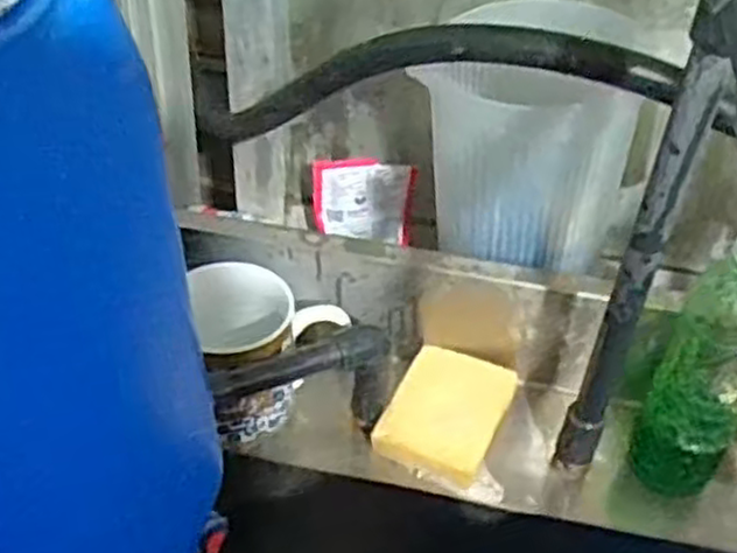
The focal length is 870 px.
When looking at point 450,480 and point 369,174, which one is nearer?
point 450,480

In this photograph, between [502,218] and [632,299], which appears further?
[502,218]

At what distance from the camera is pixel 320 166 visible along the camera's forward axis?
2.371 ft

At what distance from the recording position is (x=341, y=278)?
644mm

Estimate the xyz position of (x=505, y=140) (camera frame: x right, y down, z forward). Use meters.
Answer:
(0.087, -0.086, 0.549)

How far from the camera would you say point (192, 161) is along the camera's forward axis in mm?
784

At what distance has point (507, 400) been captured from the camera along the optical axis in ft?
2.112

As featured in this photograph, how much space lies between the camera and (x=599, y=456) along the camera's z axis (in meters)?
0.622

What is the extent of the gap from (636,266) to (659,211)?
0.133ft

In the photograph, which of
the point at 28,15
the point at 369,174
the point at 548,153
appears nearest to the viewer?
the point at 28,15

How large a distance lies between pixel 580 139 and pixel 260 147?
1.053ft

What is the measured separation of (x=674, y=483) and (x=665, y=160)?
27.2 cm

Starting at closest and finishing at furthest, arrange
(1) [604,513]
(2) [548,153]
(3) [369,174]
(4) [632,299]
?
(4) [632,299] < (2) [548,153] < (1) [604,513] < (3) [369,174]

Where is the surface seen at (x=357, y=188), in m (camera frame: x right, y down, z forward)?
(-0.009, -0.074, 0.729)

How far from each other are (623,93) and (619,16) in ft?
0.290

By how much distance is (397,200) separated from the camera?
2.459ft

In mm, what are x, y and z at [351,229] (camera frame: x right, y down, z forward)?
(-15, -41, 746)

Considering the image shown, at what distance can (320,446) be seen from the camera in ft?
2.120

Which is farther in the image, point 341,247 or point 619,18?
point 341,247

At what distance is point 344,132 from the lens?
73.7 centimetres

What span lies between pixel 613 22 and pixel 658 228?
0.183 meters

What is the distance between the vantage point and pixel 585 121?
0.531 metres

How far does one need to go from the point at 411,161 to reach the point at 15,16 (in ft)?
1.729
